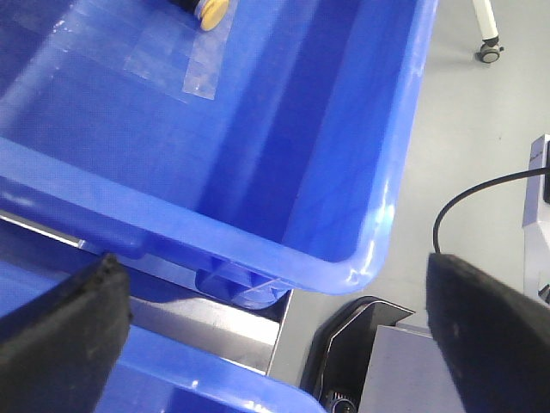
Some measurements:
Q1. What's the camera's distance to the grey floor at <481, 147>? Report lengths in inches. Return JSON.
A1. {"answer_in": 56.5}

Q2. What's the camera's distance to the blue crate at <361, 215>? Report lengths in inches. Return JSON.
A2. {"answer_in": 8.7}

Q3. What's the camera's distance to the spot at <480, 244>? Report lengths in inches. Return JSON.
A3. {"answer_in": 51.3}

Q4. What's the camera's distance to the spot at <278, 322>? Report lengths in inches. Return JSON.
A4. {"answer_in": 13.1}

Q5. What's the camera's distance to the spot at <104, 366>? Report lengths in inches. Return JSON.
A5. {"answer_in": 3.5}

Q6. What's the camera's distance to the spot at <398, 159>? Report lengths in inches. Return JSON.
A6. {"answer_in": 9.0}

